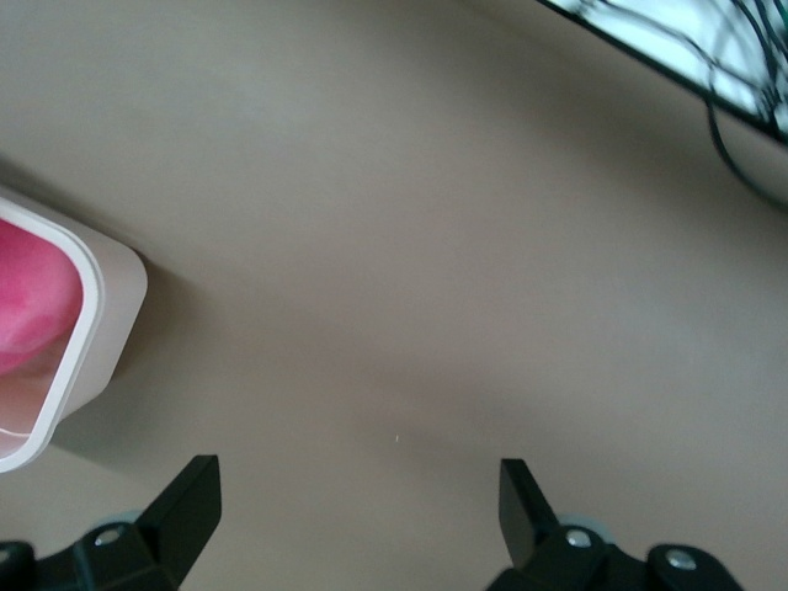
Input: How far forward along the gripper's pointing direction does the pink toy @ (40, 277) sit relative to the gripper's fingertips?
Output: 0.289 m along the approach axis.
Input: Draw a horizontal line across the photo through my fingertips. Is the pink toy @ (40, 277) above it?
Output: Yes.
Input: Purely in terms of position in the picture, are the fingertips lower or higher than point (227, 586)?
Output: The fingertips are higher in the picture.
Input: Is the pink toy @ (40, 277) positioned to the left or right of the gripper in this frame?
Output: Should be left.
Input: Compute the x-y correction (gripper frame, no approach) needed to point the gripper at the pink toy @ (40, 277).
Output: Move 0.322 m to the left and 0.046 m up.
